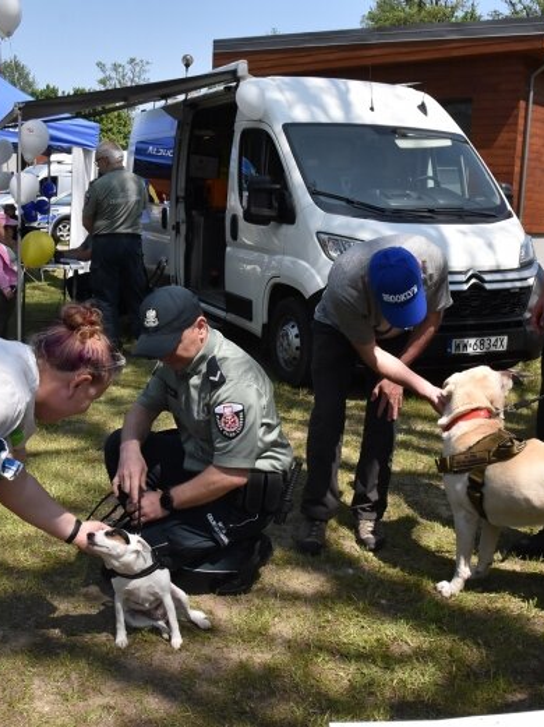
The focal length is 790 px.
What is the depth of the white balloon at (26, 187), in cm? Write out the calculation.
Edges: (25, 170), (25, 204)
Physical size ~ 38.0 cm
Apparent size = 204 - 170 = 34 px
Depth = focal length * physical size / apparent size = 790 * 38.0 / 34 = 882.9 cm
